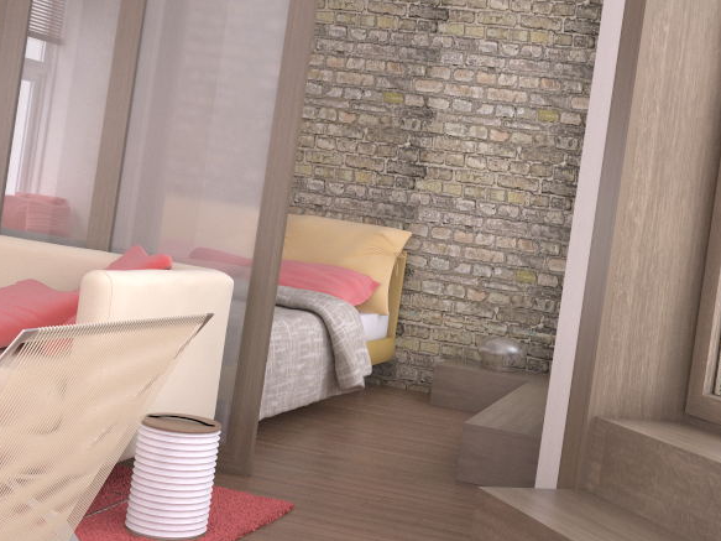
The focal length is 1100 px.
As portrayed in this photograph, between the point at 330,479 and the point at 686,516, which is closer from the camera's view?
the point at 686,516

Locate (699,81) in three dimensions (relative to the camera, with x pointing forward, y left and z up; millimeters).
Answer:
(3581, -1134, 633)

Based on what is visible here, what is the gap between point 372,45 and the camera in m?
6.99

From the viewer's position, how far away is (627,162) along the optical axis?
11.5 ft

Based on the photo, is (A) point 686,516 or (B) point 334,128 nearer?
(A) point 686,516

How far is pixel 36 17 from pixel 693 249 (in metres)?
2.75

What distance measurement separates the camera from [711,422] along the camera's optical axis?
356 centimetres

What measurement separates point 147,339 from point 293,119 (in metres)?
2.05

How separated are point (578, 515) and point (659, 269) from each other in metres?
0.90

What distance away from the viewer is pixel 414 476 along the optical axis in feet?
14.8

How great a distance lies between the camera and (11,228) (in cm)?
454

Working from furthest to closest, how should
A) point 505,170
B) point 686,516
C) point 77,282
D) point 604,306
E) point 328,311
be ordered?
point 505,170, point 328,311, point 77,282, point 604,306, point 686,516

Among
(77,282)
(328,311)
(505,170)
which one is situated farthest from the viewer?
(505,170)

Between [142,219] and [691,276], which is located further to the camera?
[142,219]

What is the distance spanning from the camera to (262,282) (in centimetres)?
414

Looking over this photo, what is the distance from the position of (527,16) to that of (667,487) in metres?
4.14

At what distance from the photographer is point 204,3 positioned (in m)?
4.23

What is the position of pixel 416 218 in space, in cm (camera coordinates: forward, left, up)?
(690, -35, 33)

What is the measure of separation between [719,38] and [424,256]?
3.45 meters

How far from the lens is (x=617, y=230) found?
351 cm

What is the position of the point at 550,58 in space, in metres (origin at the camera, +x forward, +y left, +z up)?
(6.64, -1.17, 1.30)

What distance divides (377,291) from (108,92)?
265 cm

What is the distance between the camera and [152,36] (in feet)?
14.1
